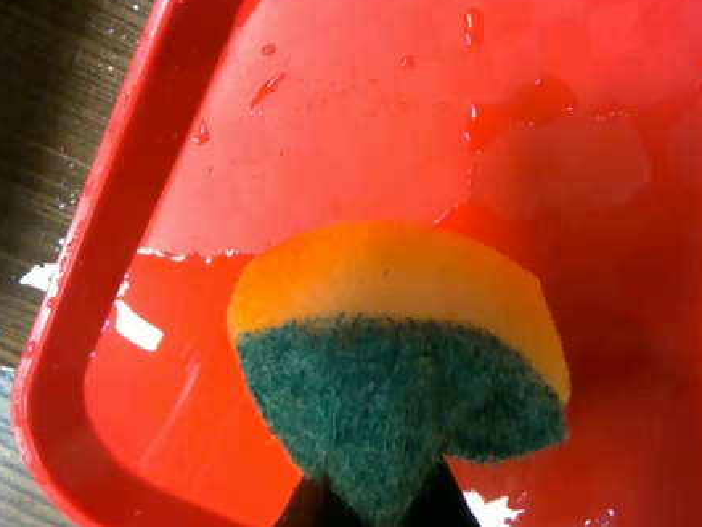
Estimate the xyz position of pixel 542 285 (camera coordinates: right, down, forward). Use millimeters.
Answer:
(56, 6, 150)

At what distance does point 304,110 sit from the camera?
13.8cm

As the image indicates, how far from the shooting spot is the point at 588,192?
141 mm

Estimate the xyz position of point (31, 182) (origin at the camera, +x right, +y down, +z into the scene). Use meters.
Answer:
(-0.089, -0.023, 0.151)

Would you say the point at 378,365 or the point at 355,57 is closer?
the point at 378,365

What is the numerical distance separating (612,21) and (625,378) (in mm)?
104

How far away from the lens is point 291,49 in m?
0.134

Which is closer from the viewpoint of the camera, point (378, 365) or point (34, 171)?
point (378, 365)

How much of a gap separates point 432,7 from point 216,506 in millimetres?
170

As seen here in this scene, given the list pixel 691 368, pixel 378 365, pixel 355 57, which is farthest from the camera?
pixel 691 368

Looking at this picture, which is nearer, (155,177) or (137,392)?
(155,177)

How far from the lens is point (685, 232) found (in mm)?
143

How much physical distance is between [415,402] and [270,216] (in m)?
0.092

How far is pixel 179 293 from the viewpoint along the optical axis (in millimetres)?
156

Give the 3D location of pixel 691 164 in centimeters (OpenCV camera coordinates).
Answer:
(9.3, -2.7, 13.7)

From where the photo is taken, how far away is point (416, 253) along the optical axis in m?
0.077

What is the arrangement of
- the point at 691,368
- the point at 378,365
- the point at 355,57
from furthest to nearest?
the point at 691,368 → the point at 355,57 → the point at 378,365

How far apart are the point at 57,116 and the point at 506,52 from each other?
0.120 meters

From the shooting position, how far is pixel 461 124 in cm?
13.7

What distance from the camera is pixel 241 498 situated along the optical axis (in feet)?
0.589

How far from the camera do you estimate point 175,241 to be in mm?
151

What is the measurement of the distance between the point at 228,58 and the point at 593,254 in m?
0.113
